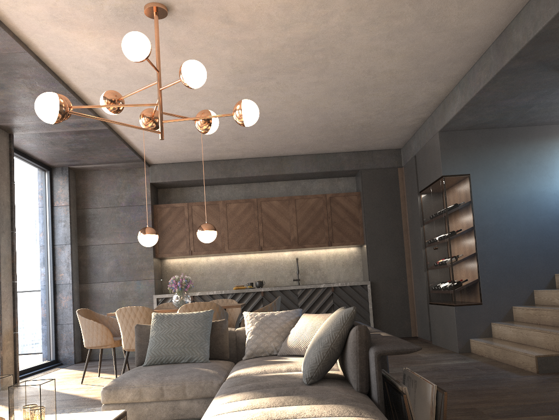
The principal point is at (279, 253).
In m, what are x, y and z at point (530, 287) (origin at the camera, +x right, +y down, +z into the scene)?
(3.08, 0.41, 5.92)

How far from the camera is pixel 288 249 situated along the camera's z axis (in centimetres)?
788

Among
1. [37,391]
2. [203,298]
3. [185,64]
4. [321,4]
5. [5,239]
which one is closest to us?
[37,391]

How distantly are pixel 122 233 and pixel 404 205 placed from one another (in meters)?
4.52

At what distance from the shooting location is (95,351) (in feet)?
24.8

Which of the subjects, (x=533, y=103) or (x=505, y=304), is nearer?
(x=533, y=103)

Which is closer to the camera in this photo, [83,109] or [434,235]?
[83,109]

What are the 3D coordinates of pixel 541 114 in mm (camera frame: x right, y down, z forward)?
(3067, -1640, 5648)

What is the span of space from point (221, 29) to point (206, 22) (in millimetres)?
162

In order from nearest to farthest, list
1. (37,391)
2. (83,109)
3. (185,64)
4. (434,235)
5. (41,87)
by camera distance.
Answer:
(37,391) < (185,64) < (41,87) < (83,109) < (434,235)

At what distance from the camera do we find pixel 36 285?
22.4 feet

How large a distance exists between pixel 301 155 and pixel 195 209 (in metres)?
1.93

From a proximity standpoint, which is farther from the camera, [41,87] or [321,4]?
[41,87]

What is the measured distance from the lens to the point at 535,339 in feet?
16.0

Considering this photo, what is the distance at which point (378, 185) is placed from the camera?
7.73m

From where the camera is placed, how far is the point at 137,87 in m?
4.94

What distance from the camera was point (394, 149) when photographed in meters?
7.80

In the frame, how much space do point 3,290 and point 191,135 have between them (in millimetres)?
2998

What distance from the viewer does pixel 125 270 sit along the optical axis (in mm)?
7653

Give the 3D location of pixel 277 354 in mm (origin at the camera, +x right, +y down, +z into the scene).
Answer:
(-20, 806, 3876)

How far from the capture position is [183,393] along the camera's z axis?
3.25 metres

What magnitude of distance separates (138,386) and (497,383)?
2.92 meters

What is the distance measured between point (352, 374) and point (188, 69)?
7.39 feet
